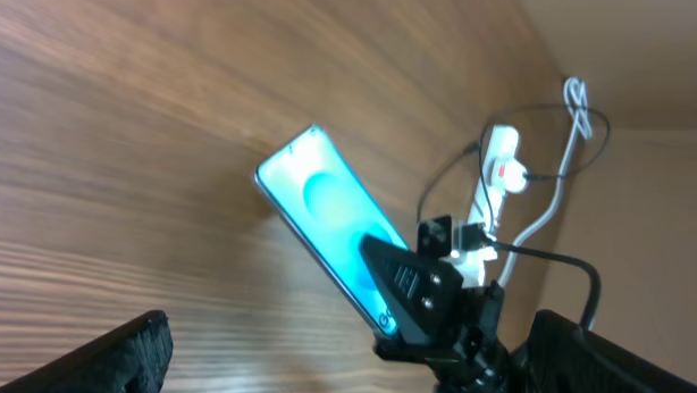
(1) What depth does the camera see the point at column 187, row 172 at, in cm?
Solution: I'd estimate 30.3 cm.
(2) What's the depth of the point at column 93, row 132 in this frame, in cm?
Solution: 25.8 cm or so.
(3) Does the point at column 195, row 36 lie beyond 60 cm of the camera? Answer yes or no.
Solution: No
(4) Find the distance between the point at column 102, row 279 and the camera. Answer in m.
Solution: Estimated at 0.276 m.
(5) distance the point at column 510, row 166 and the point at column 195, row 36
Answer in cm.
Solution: It comes to 46.2 cm.
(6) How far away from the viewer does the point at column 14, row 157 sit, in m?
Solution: 0.233 m or so.
